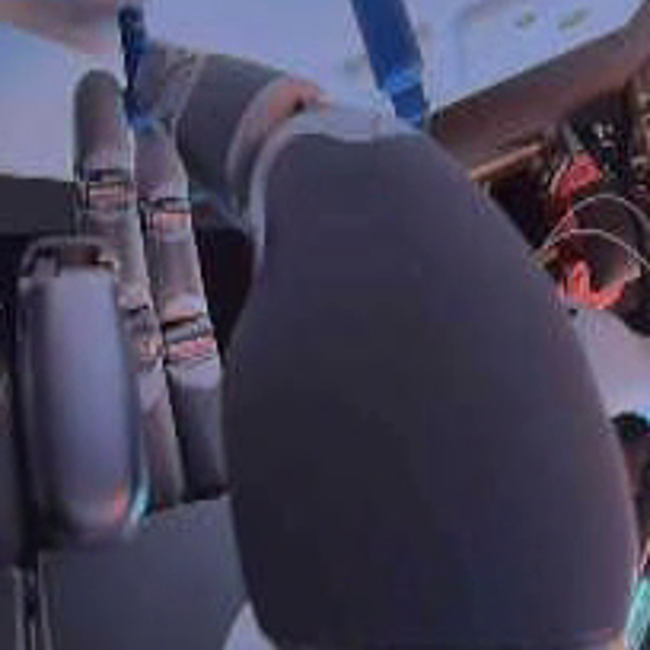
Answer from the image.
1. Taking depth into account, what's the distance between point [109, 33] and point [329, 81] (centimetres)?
About 13.1 cm, straight-line.
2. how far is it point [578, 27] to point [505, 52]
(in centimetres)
Roughly 6.0 cm.
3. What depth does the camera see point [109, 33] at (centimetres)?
Roughly 11.0 cm.
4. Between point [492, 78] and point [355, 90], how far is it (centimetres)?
Just about 15.6 cm.
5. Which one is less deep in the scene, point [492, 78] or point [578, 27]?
Looks like point [578, 27].
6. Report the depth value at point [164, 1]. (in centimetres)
Roughly 10.8 cm.
